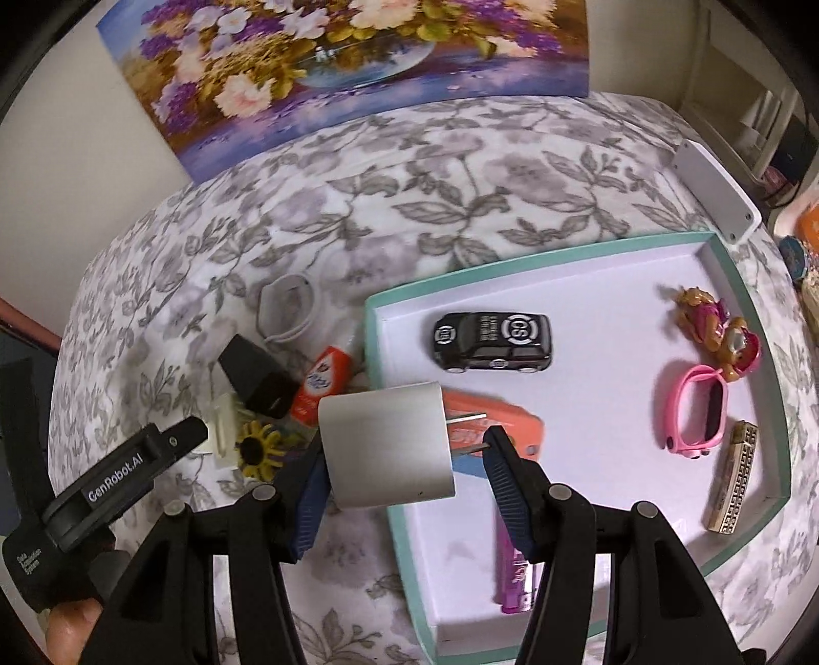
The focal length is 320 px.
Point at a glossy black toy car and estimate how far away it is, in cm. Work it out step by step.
Pixel: (467, 340)
Endpoints: (432, 342), (551, 341)
Size in pixels = √((551 − 432)² + (342 − 341)²) = 119 px
True size ≈ 6.8 cm
Depth = focal length × true size / size in pixels = 320 × 6.8 / 119 = 18.3 cm
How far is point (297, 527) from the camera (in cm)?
6.8
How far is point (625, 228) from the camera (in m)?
0.198
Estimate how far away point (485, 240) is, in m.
0.215
